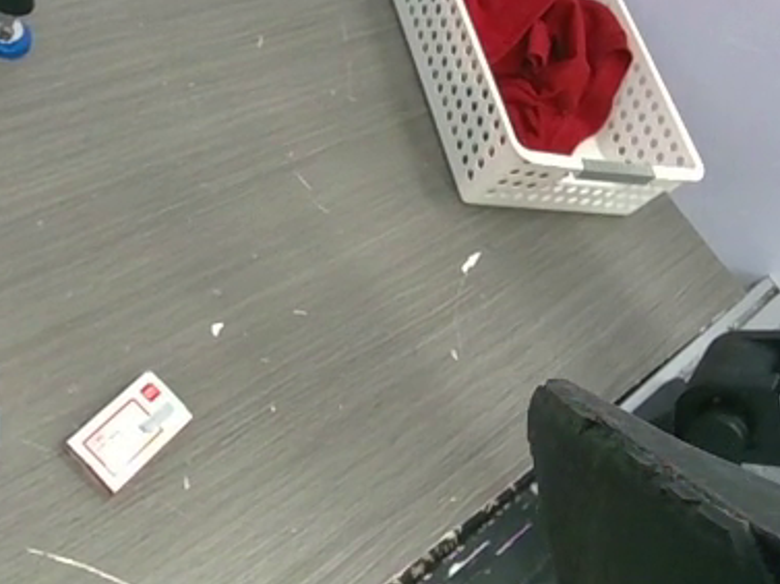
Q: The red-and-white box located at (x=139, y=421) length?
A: Maybe 6.6 centimeters.
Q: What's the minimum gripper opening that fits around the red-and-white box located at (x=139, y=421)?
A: Something like 3.8 centimeters.
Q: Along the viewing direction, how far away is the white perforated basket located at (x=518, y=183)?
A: Maybe 71.4 centimeters.
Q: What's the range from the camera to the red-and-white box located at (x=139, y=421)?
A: Approximately 51.8 centimeters.
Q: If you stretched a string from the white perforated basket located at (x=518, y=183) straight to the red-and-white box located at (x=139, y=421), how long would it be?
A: approx 37.3 centimeters
